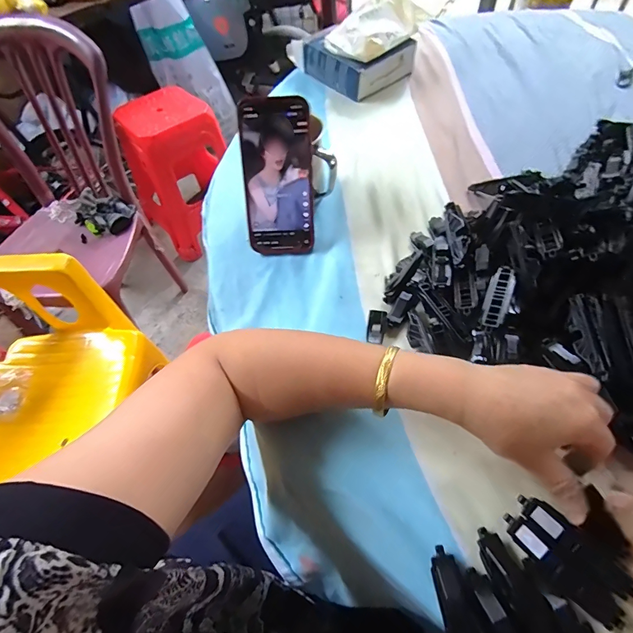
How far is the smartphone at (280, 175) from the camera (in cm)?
41.9
